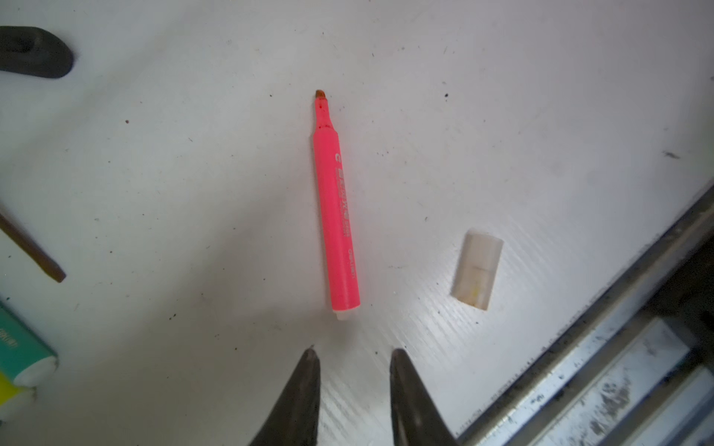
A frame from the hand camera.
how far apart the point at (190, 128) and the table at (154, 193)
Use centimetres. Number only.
4.2

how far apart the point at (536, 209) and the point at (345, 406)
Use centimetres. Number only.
14.7

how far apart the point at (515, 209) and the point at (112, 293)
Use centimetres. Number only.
23.6

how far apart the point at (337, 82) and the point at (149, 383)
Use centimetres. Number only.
19.4

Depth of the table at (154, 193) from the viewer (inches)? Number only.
5.9

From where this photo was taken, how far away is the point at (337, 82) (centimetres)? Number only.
15.3

